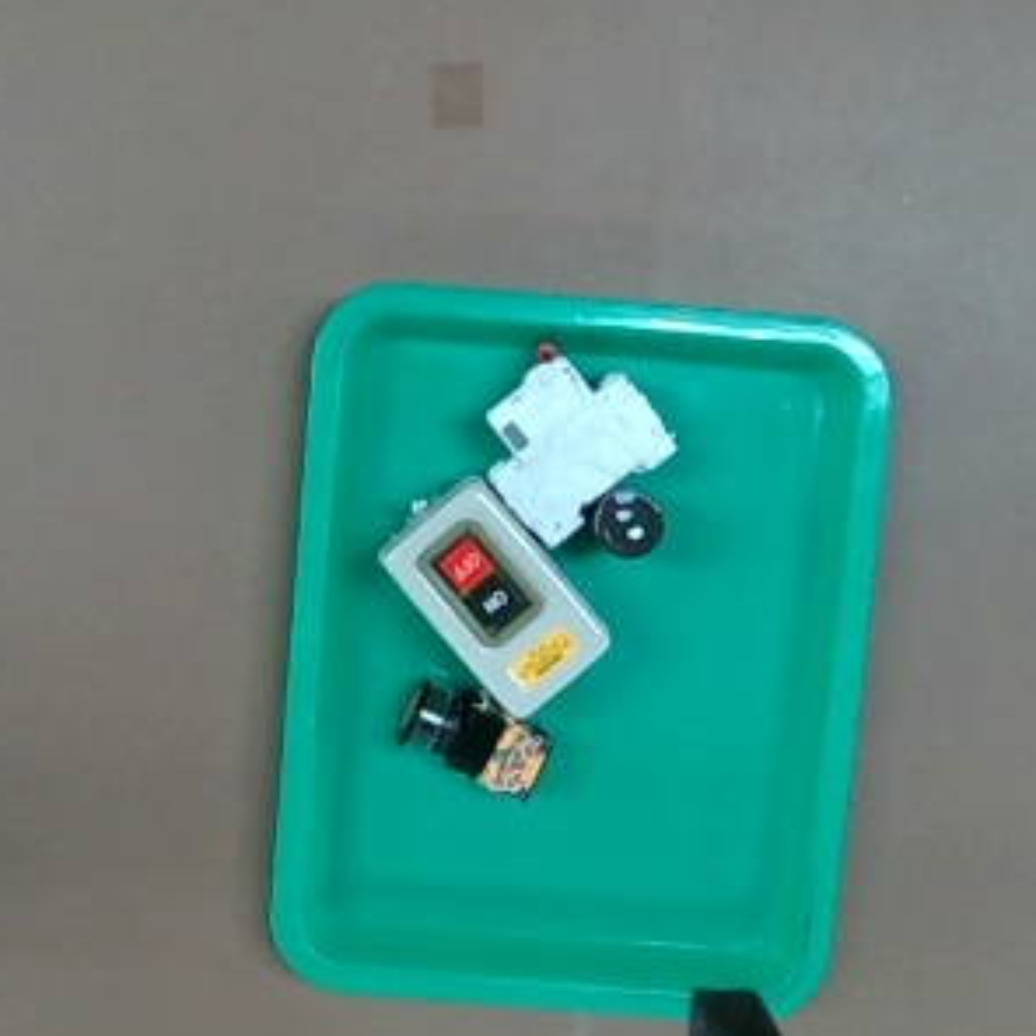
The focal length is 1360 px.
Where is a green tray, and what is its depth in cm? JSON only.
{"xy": [670, 859], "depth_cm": 65.4}
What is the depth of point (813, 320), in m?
0.61
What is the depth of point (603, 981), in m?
0.64
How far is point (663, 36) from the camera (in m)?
0.62
